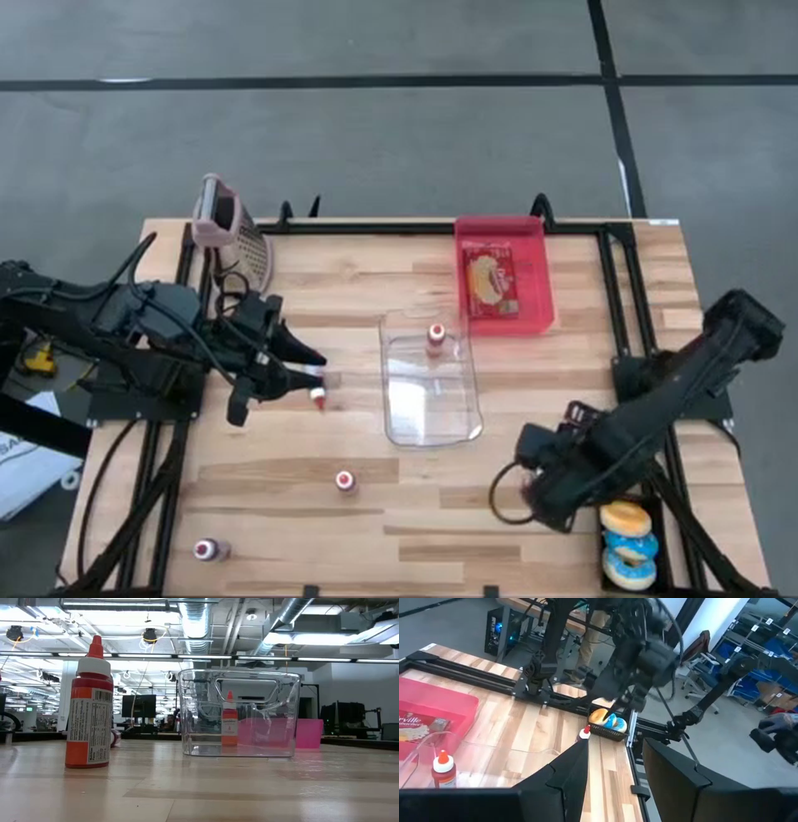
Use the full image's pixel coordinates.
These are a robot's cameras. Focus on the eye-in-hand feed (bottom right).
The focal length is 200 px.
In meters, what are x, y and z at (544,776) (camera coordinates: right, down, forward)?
(-0.018, 0.021, 0.065)

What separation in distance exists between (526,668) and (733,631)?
5184 mm

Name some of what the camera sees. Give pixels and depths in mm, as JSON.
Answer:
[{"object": "small bottle", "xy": [584, 732], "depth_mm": 547}]

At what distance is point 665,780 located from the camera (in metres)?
0.079

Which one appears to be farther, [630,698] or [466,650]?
[466,650]

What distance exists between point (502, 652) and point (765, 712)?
20.062 ft

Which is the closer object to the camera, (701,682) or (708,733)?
(708,733)

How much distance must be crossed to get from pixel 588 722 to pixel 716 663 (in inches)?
160.36

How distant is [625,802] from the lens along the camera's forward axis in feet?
1.761

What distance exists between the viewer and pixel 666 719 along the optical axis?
9.802ft

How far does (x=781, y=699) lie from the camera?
4734mm

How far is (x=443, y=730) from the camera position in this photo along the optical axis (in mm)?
477

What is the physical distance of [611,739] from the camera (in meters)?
0.722

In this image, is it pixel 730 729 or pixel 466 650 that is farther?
pixel 730 729

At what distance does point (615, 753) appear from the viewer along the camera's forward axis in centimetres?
67.8

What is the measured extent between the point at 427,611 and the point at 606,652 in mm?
2670

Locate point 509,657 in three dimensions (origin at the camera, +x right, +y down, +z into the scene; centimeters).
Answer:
(-104.0, -62.8, 230.4)

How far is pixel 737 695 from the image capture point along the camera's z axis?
4.835 meters
